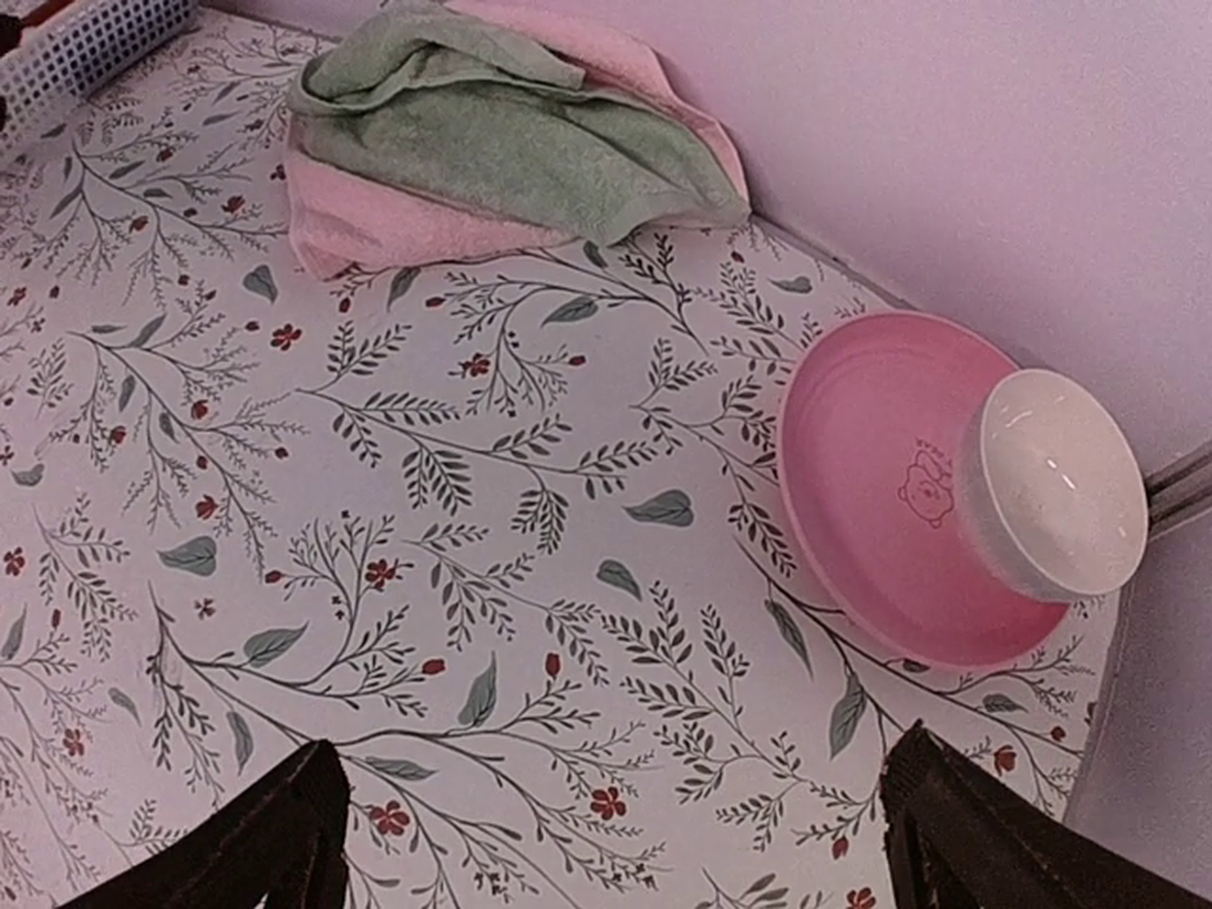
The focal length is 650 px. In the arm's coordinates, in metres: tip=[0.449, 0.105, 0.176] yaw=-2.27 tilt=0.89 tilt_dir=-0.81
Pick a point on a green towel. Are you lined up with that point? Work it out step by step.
Green towel: at (440, 105)
Where the gripper would land if it went straight down: (563, 756)
Gap right in the image ≈ -0.083 m
Gap up in the image ≈ 0.347 m
Image right, in the arm's axes = (cos(yaw), sin(yaw)) = (cos(-2.27), sin(-2.27)) = (-0.644, -0.765)
Image up, in the arm's axes = (-sin(yaw), cos(yaw)) = (0.765, -0.644)
Move = gap right × image right + gap up × image up = -0.083 × (-0.644, -0.765) + 0.347 × (0.765, -0.644) = (0.319, -0.160) m
Goal = tip + move = (0.449, 0.105) + (0.319, -0.160) = (0.768, -0.055) m
Length of the move = √(0.319² + (-0.160)²) = 0.357 m
Lined up (within 0.02 m)? 0.357 ≥ 0.02, so no
